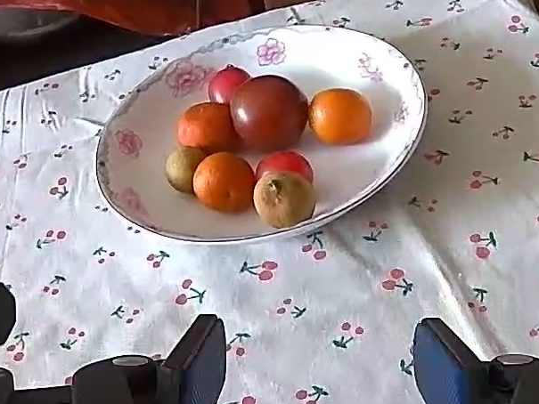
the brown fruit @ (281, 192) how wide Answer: 27 mm.
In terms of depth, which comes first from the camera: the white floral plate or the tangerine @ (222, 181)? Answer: The tangerine.
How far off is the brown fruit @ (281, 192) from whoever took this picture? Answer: 284 mm.
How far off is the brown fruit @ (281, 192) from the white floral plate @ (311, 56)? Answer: 133 mm.
